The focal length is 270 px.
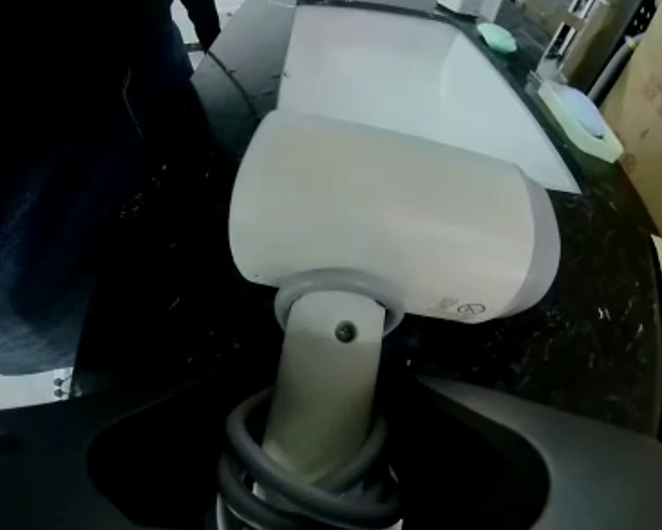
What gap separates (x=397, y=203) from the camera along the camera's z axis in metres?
0.08

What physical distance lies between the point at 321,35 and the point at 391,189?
14.63 inches

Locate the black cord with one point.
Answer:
(290,498)

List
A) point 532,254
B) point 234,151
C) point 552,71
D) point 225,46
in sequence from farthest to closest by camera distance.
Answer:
point 552,71, point 225,46, point 234,151, point 532,254

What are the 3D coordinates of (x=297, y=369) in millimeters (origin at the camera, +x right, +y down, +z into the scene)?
(-10, 32, 79)

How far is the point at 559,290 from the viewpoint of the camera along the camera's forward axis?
0.14 meters

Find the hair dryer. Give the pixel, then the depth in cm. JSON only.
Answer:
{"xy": [386, 216], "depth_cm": 7.8}

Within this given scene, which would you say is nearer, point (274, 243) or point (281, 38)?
point (274, 243)

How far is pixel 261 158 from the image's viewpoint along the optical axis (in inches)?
3.10

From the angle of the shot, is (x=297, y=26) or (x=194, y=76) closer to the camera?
(x=194, y=76)

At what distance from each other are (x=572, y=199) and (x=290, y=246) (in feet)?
0.77

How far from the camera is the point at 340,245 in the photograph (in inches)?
3.18

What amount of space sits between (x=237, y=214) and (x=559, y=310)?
176 millimetres

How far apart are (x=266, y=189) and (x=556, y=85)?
0.39m

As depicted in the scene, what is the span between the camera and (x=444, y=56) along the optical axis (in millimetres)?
353

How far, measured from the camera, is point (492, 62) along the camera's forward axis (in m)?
0.30

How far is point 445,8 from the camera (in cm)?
38.5

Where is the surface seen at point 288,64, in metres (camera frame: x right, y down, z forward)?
(-0.044, -0.213, 0.243)

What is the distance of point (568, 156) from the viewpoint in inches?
8.42
